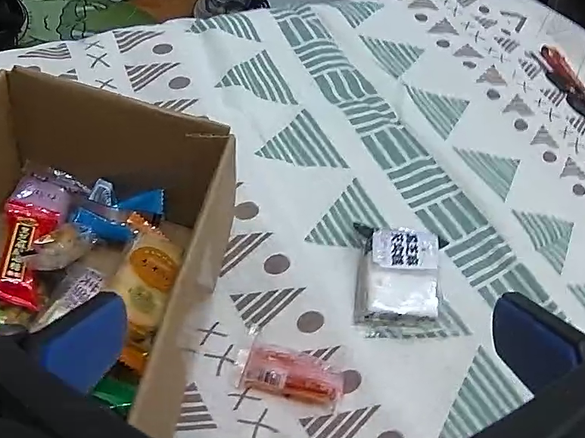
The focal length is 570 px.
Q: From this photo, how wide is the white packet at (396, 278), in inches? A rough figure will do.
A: 2
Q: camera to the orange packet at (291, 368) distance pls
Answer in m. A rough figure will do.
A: 0.30
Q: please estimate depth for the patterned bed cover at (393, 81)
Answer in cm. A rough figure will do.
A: 54
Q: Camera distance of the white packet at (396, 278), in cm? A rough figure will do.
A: 36
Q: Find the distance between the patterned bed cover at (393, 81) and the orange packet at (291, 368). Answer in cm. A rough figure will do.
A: 32
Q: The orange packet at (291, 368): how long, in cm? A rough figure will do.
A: 6
